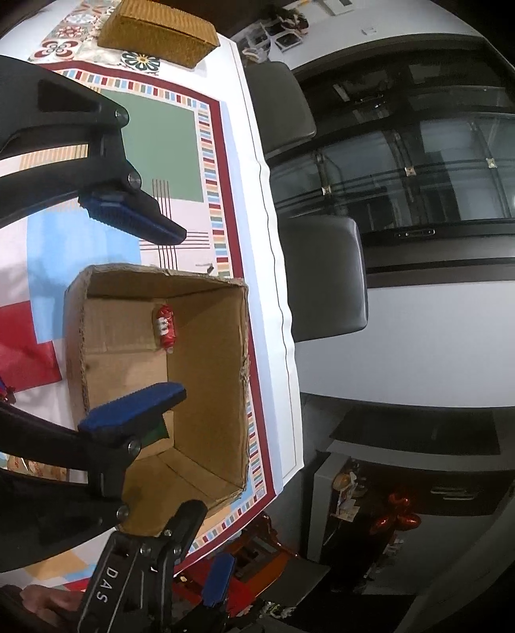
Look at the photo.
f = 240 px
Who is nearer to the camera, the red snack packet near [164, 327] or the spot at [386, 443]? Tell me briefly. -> The red snack packet near [164, 327], I think.
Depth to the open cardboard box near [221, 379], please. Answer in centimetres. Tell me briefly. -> It's about 24.5 cm away.
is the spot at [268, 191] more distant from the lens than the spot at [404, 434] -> Nope
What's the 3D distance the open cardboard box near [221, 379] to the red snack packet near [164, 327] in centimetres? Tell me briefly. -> It's about 10.4 cm.
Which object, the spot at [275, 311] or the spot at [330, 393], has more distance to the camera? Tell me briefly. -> I think the spot at [330, 393].
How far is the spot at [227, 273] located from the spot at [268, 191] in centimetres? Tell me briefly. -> They're about 25.2 cm apart.
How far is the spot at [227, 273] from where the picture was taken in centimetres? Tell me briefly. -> Roughly 41.9 cm.
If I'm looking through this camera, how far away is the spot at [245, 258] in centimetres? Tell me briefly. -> I'd estimate 45.3 cm.
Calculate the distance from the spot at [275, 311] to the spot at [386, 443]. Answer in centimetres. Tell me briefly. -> Around 259.0 cm, point to point.
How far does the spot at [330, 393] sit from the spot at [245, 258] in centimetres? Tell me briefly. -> Best guess: 111.5 cm.
